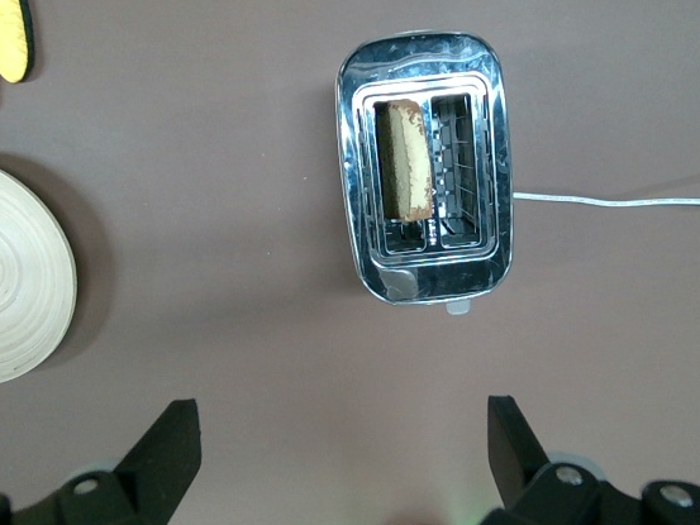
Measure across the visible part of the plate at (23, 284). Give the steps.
Real span ≈ 25.0 cm
Edges: (22, 185), (22, 373)
Apparent span = 373 - 185 = 188 px
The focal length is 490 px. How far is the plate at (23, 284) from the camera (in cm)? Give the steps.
Depth = focal length · real span / apparent span = 490 · 25.0 / 188 = 65.2 cm
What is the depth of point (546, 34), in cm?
59.5
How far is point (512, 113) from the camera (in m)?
0.61
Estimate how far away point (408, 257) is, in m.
0.47
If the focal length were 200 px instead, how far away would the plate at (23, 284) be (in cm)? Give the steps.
Depth = focal length · real span / apparent span = 200 · 25.0 / 188 = 26.6 cm
